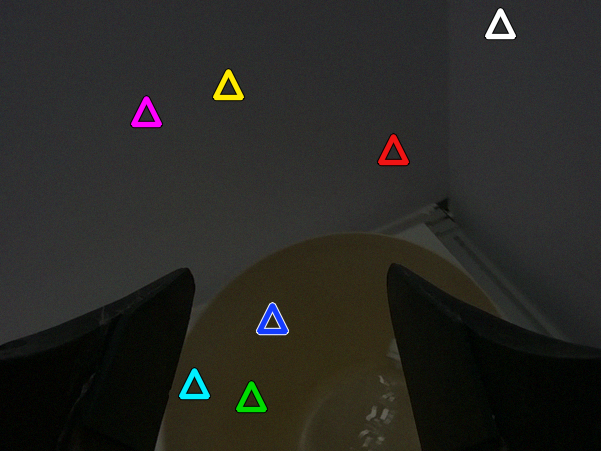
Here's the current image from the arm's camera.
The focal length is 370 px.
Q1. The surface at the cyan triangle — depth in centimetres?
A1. It's roughly 27.8 centimeters from the lens.

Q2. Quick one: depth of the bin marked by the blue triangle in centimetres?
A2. 32.9 centimeters or so.

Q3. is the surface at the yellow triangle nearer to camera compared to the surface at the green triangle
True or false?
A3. false

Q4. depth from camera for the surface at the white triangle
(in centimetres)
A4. The surface at the white triangle sits about 36.2 centimeters away.

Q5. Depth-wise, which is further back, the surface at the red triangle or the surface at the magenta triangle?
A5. It's the surface at the red triangle.

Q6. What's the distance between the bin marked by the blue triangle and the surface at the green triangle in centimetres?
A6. Roughly 7.0 centimeters.

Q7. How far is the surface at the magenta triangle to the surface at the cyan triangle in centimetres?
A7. Straight line: 28.9 centimeters.

